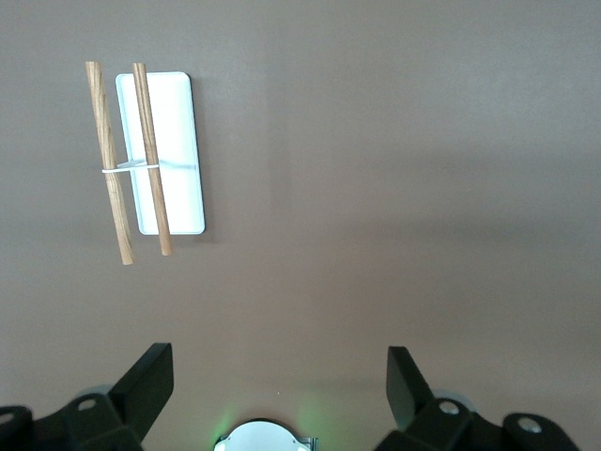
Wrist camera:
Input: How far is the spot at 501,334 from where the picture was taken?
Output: 61.3 centimetres.
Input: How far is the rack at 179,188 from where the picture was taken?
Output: 55.9 centimetres.
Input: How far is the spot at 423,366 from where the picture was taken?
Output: 63.9 centimetres.
